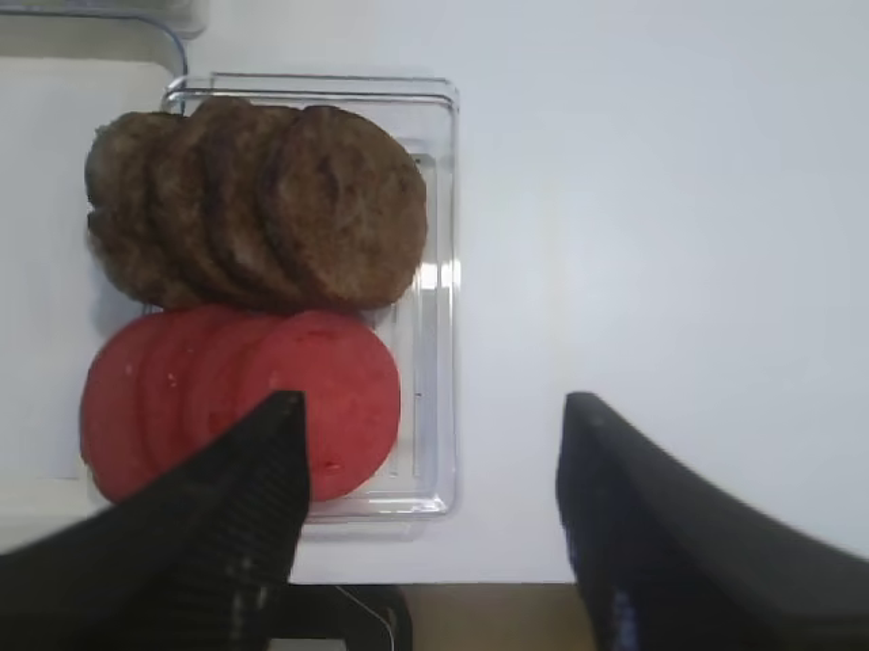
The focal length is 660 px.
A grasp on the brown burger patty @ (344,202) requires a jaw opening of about 8 cm.
